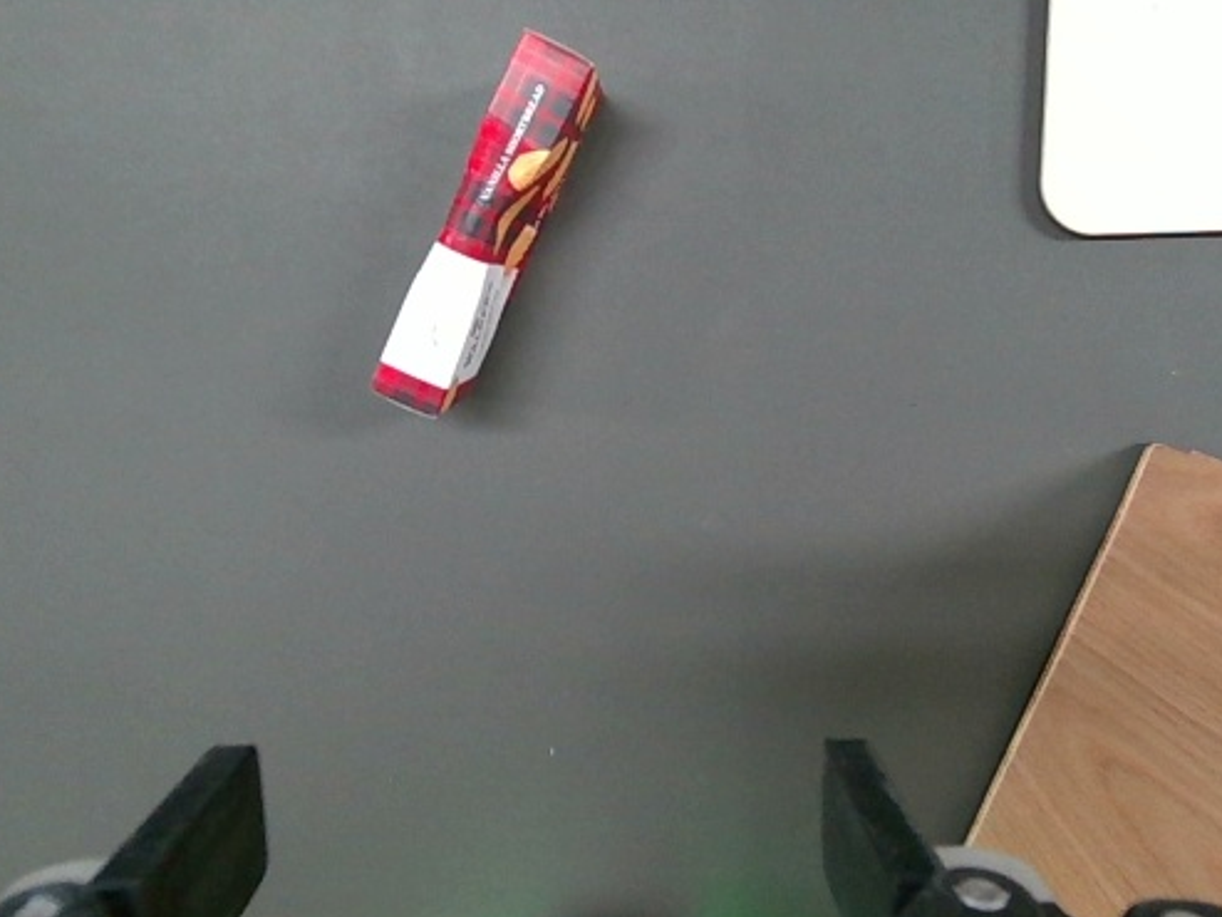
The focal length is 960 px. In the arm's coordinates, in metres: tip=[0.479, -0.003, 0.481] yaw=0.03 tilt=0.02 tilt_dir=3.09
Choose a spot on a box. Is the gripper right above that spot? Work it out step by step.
Box: pixel (546, 95)
Going straight down, the gripper lands at: (600, 403)
Error right in the image ≈ -0.022 m
Error up in the image ≈ 0.175 m
Image right, in the arm's axes = (cos(yaw), sin(yaw)) = (cos(0.03), sin(0.03)) = (1.000, 0.030)
Image up, in the arm's axes = (-sin(yaw), cos(yaw)) = (-0.030, 1.000)
Move = error right × image right + error up × image up = -0.022 × (1.000, 0.030) + 0.175 × (-0.030, 1.000) = (-0.027, 0.174) m
Target = tip + move = (0.479, -0.003) + (-0.027, 0.174) = (0.452, 0.171) m
Length of the move = √((-0.027)² + 0.174²) = 0.176 m
Lined up (within 0.02 m)? 0.176 ≥ 0.02, so no
